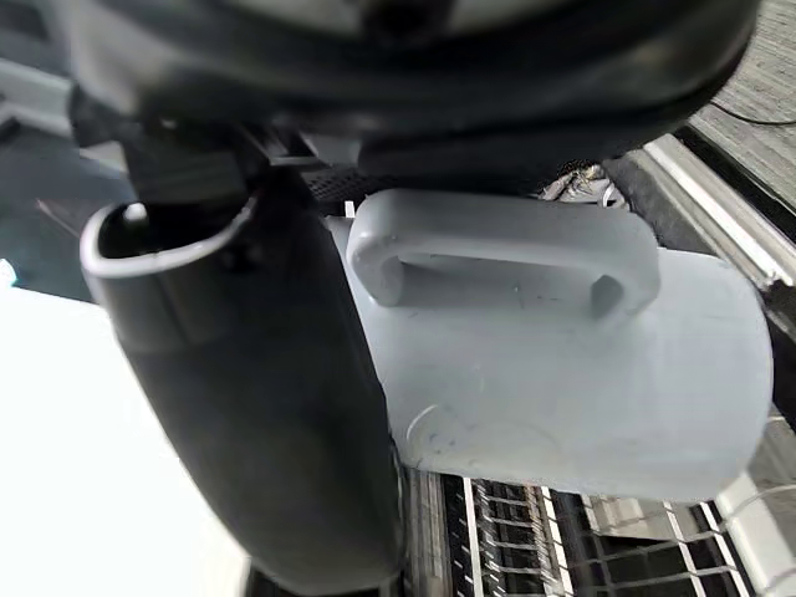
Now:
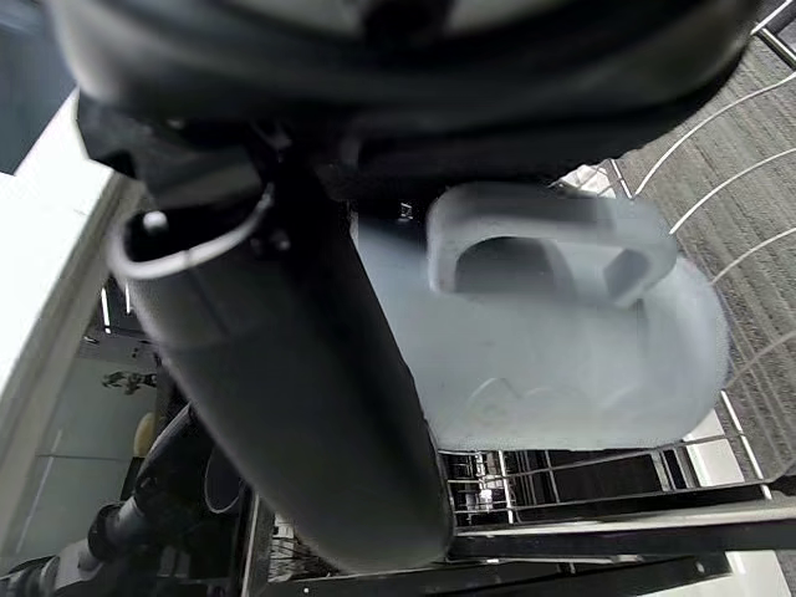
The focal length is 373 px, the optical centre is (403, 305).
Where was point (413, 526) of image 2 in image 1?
on the gripper
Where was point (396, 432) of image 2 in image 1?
on the gripper
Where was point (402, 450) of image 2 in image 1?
on the gripper
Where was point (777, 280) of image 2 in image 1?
out of view
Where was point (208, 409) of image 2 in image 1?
on the gripper
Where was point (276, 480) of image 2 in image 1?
on the gripper
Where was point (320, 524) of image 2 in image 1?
on the gripper
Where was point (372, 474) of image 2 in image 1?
on the gripper
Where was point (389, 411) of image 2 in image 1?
on the gripper
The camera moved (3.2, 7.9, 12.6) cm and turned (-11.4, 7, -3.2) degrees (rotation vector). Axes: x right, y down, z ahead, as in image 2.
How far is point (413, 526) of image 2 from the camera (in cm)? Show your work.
Same point in image 1: it moves with the camera, so can't triangulate
Depth by eye ≈ 7.7 cm
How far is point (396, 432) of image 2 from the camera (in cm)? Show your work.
Same point in image 1: it moves with the camera, so can't triangulate
Depth by eye ≈ 6.8 cm
